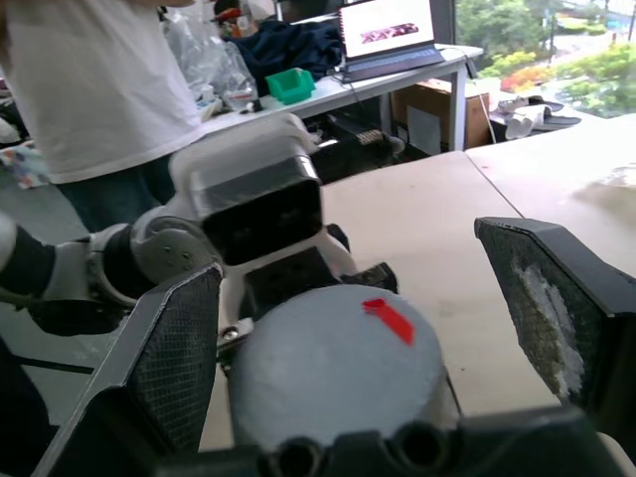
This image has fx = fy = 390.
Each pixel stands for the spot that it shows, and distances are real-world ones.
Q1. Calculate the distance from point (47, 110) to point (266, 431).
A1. about 110.1 cm

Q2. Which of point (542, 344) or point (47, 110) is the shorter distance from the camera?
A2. point (542, 344)

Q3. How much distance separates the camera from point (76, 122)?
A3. about 93.6 cm

